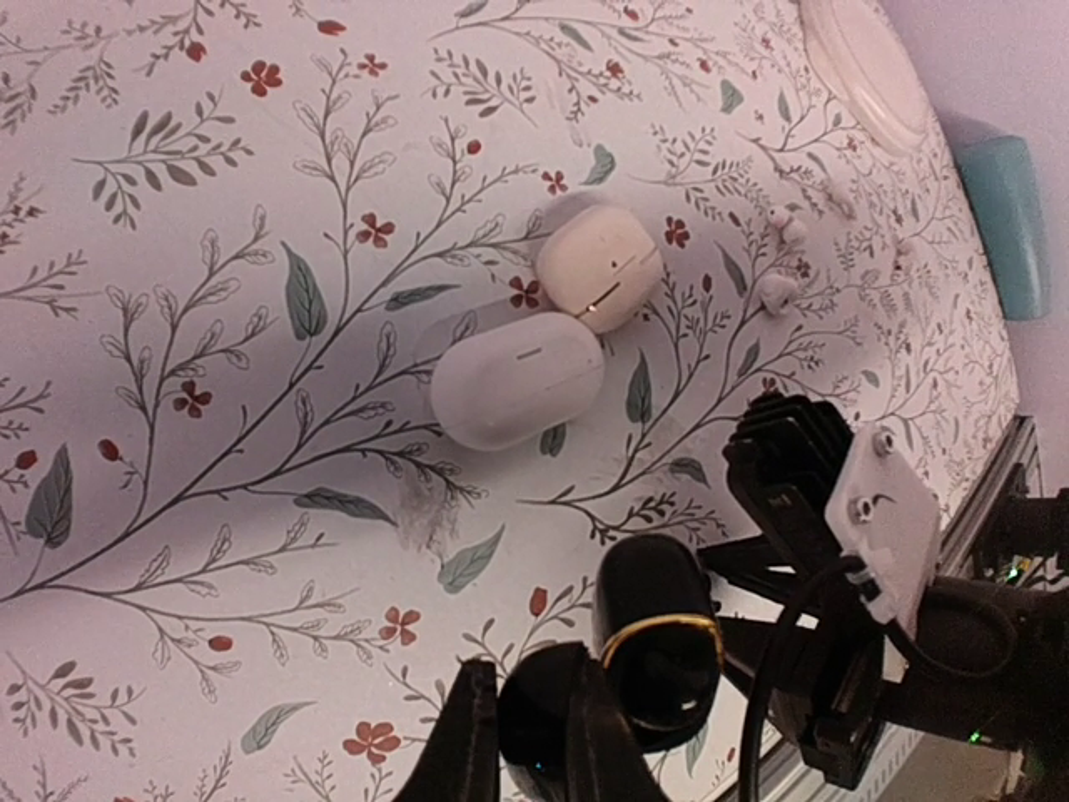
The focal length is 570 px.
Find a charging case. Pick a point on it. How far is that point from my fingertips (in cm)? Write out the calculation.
Where the fingertips would meet: pixel (532, 682), depth ≈ 9.4 cm
Charging case: pixel (598, 266), depth ≈ 20.9 cm
Forward = object depth − fingertip depth = 20.9 − 9.4 = 11.5 cm
Right of the fingertips ≈ 2.5 cm
Down from the fingertips ≈ -10.0 cm
Distance = √(forward² + right² + down²) = √(11.5² + 2.5² + (-10.0)²) = 15.4 cm
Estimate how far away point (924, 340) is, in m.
0.39
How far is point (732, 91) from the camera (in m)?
0.30
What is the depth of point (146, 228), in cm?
15.7
